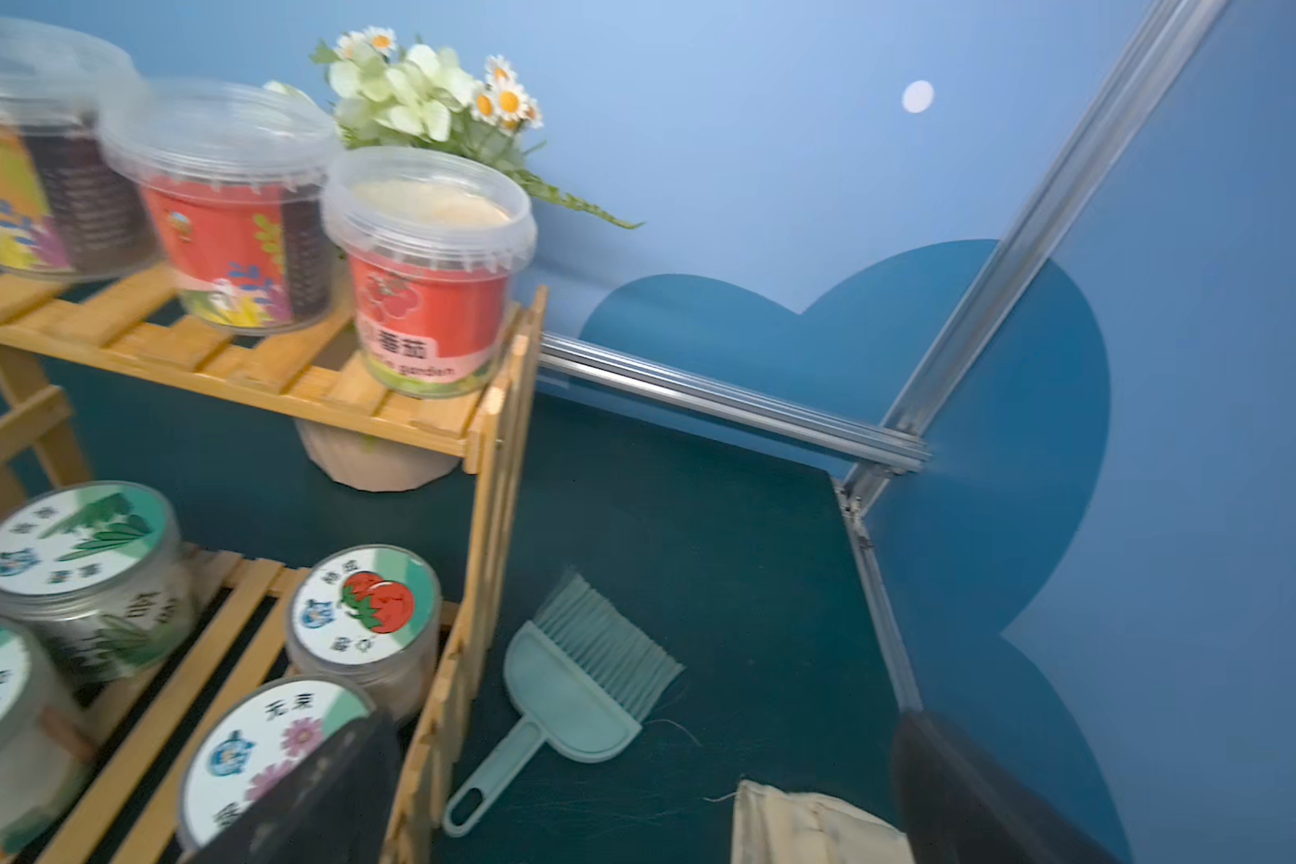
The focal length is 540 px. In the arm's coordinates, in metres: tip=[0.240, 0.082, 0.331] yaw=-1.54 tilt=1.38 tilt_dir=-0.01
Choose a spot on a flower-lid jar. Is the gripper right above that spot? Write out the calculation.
Flower-lid jar: pixel (258, 759)
Where the gripper would land: below the picture
Offset right in the picture ≈ -0.139 m
Offset up in the picture ≈ 0.074 m
Picture right, in the arm's axes = (cos(yaw), sin(yaw)) = (cos(-1.54), sin(-1.54)) = (0.031, -1.000)
Picture up, in the arm's axes = (-sin(yaw), cos(yaw)) = (1.000, 0.031)
Move = offset right × picture right + offset up × picture up = -0.139 × (0.031, -1.000) + 0.074 × (1.000, 0.031) = (0.070, 0.141) m
New position = tip + move = (0.240, 0.082) + (0.070, 0.141) = (0.310, 0.223) m
Length of the move = √(0.070² + 0.141²) = 0.157 m
Lined up (within 0.02 m)? 0.157 ≥ 0.02, so no
